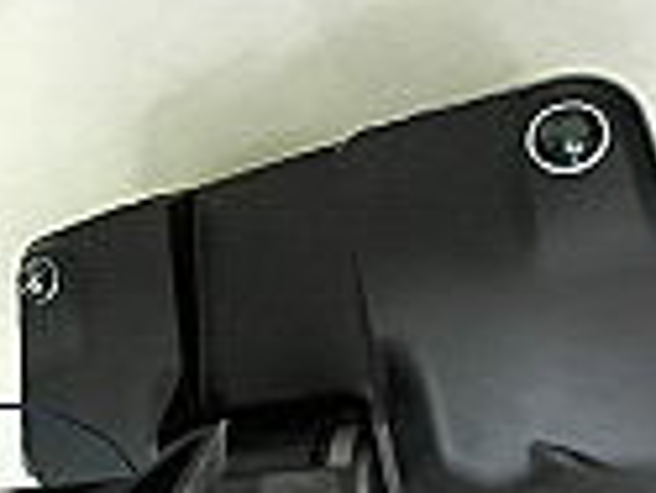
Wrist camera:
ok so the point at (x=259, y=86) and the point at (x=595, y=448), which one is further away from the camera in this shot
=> point at (x=259, y=86)
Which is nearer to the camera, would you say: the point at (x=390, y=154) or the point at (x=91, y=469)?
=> point at (x=390, y=154)
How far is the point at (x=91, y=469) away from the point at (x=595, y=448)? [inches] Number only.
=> 18.2
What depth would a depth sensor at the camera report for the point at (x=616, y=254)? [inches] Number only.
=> 14.0
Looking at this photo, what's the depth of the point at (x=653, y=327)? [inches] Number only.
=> 13.6
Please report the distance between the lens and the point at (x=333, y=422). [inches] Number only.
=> 14.5
